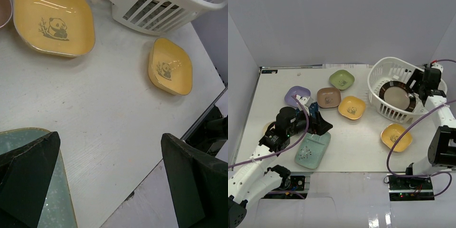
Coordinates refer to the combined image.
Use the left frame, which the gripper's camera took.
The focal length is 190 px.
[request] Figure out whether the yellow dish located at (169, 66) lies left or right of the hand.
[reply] right
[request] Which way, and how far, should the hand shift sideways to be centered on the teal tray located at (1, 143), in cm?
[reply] left by 16
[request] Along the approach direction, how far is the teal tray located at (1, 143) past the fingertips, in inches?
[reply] 2
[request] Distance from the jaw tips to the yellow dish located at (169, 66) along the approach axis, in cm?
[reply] 35
